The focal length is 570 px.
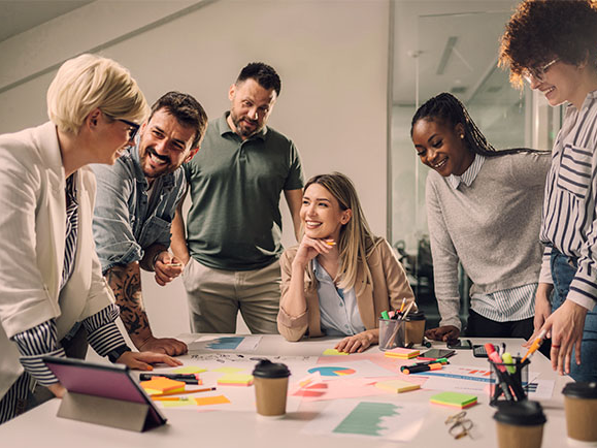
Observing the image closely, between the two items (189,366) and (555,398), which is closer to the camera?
(555,398)

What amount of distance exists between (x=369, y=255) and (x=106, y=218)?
0.95 m

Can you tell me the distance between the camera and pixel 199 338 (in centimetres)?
198

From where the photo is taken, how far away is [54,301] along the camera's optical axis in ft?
4.08

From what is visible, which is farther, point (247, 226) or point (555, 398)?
point (247, 226)

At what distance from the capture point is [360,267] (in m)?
2.09

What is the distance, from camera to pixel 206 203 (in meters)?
2.80

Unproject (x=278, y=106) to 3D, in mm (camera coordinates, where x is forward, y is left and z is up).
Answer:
(3870, 134, 799)

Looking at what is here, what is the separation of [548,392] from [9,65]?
390 cm

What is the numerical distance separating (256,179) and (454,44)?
165cm

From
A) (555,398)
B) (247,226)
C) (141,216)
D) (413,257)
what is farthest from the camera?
(413,257)

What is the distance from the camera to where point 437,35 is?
3551 millimetres

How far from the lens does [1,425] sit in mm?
1038

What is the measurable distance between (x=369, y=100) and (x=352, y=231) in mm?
1903

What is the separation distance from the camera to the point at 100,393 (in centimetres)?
107

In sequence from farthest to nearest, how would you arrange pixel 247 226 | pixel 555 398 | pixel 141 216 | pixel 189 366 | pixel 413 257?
pixel 413 257, pixel 247 226, pixel 141 216, pixel 189 366, pixel 555 398

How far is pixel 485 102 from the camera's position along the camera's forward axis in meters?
3.45

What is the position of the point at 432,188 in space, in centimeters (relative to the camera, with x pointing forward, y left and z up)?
(225, -53, 14)

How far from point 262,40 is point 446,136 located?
2096 mm

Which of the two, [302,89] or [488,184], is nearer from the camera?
[488,184]

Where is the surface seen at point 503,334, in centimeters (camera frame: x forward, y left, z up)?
(204, -74, -40)

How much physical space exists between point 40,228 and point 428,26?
2.97m

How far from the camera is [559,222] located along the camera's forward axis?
153cm
